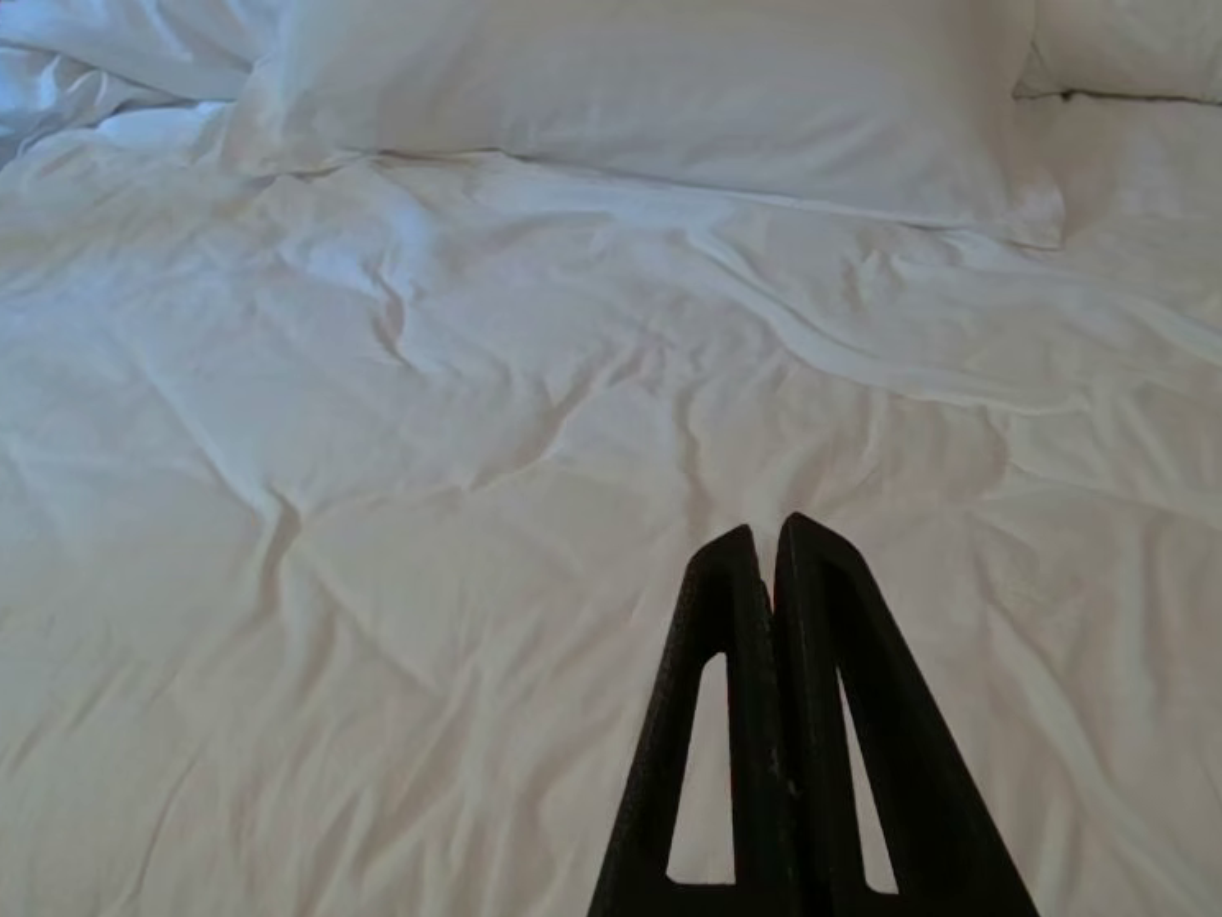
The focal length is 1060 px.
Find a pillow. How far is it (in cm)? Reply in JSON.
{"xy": [828, 104], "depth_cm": 92.8}
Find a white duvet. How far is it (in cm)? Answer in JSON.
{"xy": [156, 548], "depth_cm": 62.7}
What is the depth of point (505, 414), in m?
0.72
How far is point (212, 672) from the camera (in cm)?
55.3
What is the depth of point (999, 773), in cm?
49.3
